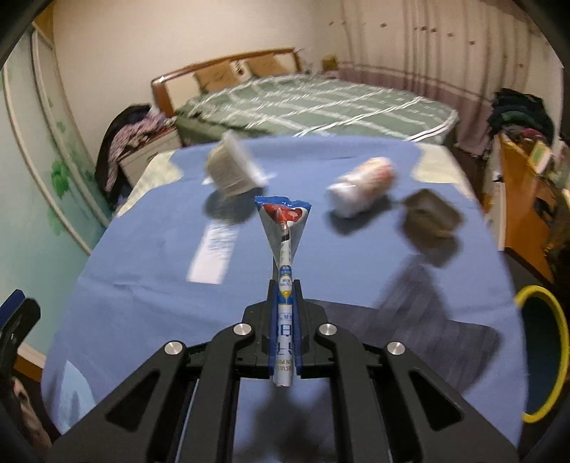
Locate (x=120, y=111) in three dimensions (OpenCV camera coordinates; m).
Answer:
(-1.572, -1.177, 1.437)

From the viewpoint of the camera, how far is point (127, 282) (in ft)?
0.72

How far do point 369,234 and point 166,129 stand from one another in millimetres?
2067

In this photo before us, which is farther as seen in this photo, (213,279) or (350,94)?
(350,94)

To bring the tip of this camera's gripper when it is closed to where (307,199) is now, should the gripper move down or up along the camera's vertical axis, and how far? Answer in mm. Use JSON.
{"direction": "up", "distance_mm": 80}

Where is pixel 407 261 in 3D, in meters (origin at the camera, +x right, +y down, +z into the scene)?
(0.126, 0.030, 0.196)

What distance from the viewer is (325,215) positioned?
256 mm

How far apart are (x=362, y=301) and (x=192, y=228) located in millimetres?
219

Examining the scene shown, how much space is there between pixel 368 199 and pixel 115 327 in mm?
326

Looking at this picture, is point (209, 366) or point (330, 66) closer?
point (209, 366)

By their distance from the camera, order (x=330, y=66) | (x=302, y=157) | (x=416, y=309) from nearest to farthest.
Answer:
(x=416, y=309), (x=302, y=157), (x=330, y=66)

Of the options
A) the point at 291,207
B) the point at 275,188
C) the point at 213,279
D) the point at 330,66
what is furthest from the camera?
the point at 330,66

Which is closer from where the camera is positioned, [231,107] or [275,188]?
[275,188]

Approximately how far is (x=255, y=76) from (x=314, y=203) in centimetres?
251.0

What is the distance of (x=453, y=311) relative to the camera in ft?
0.49

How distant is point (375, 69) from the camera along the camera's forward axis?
215.9cm

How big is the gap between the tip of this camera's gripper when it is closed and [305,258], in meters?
0.09

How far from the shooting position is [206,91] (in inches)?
69.23

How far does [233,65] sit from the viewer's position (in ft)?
6.15

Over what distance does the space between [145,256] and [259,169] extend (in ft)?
0.72

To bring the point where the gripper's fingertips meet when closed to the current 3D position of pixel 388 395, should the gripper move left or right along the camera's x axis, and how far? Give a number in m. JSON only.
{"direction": "right", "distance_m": 0.030}

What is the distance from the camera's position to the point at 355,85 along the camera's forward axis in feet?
5.87

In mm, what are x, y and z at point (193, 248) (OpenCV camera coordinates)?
(-107, 18, 246)

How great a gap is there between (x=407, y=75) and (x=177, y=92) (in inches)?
106.48

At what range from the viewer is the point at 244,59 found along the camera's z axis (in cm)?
192.6

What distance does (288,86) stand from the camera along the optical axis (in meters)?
1.90

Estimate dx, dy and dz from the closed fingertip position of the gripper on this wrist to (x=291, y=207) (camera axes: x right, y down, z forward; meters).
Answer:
(0.004, -0.052, 0.005)
